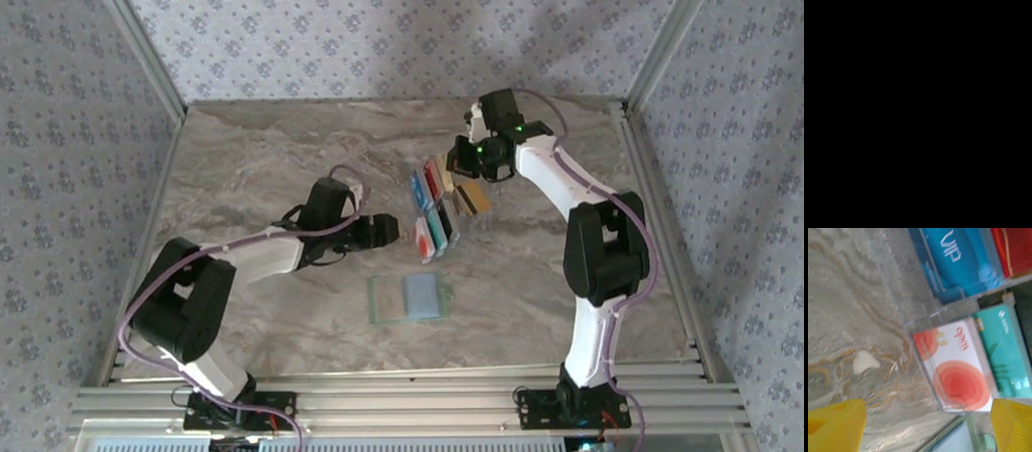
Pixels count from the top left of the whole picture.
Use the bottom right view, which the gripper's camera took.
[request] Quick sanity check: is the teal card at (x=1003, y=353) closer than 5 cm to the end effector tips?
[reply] No
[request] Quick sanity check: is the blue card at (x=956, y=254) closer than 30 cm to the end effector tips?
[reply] Yes
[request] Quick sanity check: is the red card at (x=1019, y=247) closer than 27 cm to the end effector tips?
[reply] Yes
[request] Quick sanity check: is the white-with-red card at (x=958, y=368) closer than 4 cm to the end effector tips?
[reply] No
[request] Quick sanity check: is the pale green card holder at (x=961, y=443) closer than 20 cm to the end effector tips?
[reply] Yes
